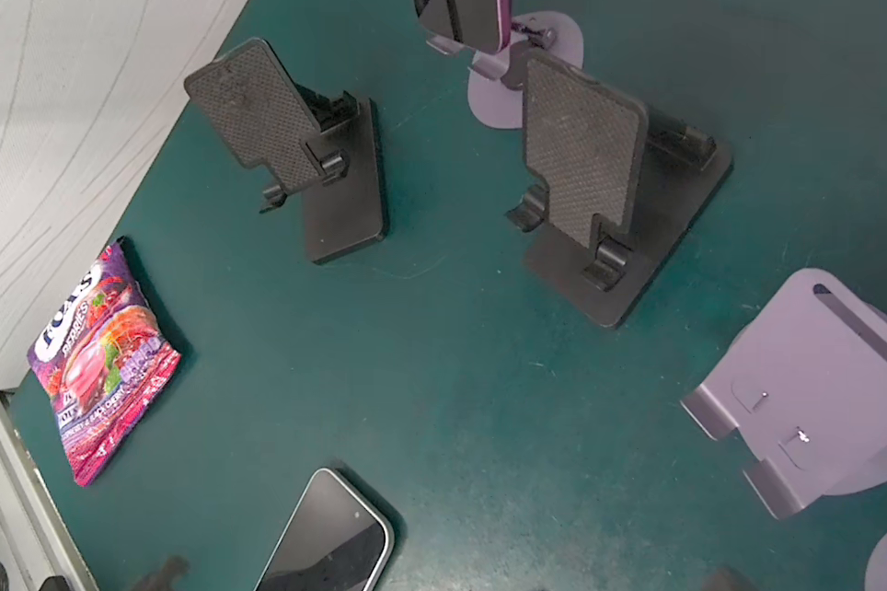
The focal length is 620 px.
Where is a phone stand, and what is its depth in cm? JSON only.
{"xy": [293, 131], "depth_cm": 40.4}
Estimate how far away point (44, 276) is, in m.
0.621
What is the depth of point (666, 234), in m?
0.341
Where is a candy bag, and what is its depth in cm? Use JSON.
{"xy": [104, 361], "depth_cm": 50.5}
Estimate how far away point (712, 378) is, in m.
0.273
